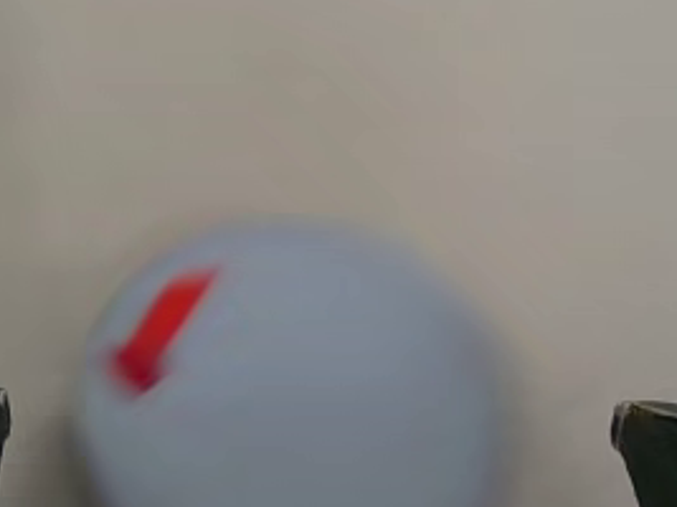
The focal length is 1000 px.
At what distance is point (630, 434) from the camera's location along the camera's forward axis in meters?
0.098

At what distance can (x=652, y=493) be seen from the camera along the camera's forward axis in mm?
94

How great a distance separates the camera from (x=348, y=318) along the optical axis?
4.54 inches

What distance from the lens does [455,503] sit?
108mm

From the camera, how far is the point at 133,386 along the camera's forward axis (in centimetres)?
10.8

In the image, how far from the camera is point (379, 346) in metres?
0.114

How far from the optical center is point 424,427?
4.34 inches

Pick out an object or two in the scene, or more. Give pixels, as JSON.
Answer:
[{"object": "lid", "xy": [290, 417]}]

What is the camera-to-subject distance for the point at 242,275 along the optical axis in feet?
0.384
